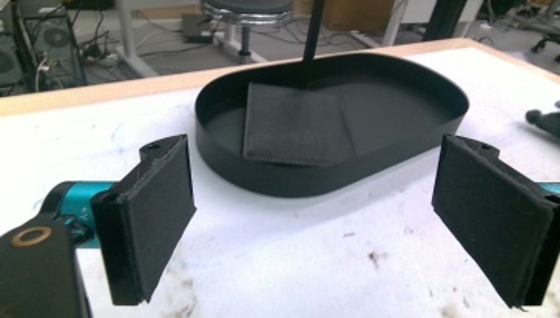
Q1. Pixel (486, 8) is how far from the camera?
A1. 284.7 cm

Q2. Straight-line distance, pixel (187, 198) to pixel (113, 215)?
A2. 3.0 cm

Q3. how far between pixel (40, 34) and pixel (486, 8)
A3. 325.1 cm

